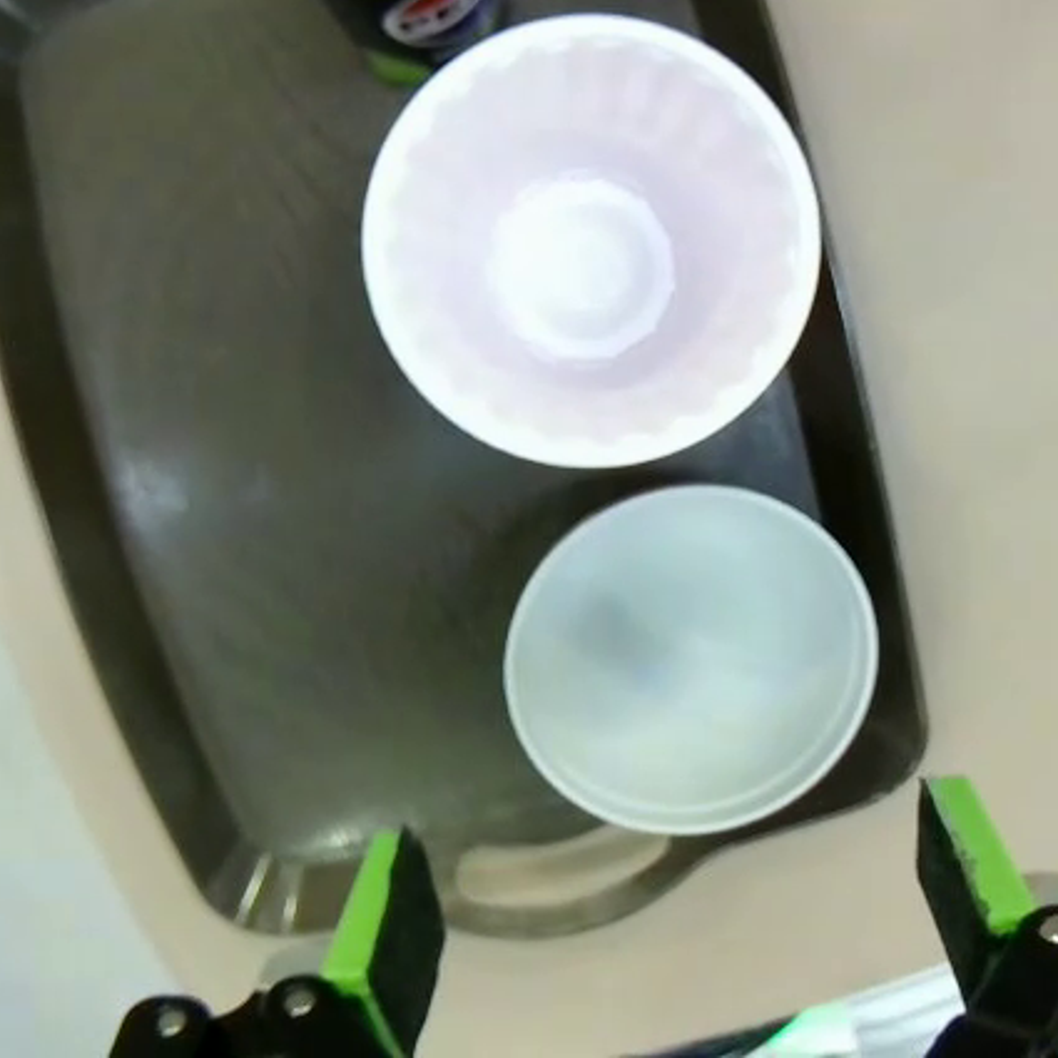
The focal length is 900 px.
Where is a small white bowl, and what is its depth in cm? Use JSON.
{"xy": [690, 648], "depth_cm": 31.6}
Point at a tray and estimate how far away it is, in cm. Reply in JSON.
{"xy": [297, 561], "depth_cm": 30.6}
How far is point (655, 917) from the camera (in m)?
0.352
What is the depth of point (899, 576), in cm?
30.9
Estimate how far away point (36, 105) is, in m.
0.264
